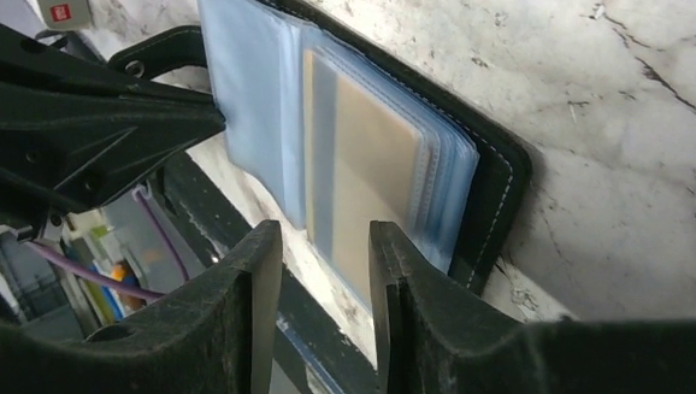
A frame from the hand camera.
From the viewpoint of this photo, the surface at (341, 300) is 9.9 inches away.
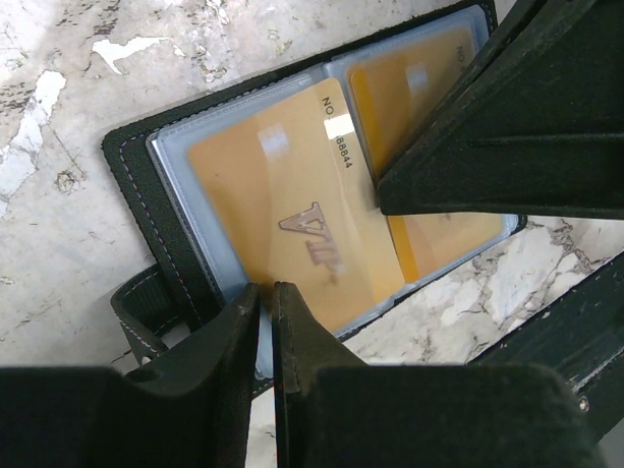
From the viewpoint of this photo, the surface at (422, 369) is 1.4 inches away.
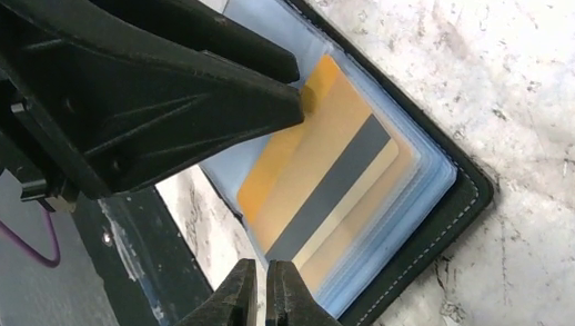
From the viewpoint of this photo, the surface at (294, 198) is 7.9 inches away.
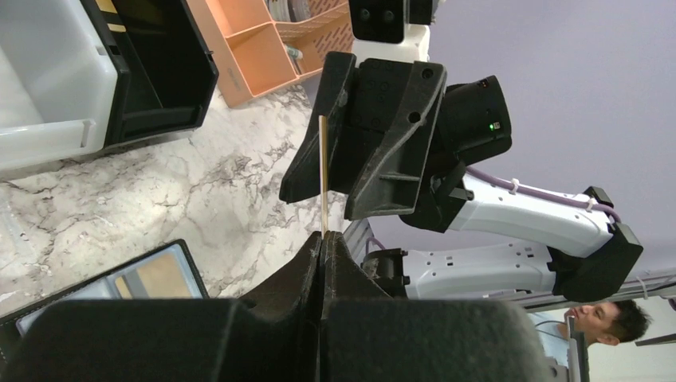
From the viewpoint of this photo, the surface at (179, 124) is 13.8 inches away.
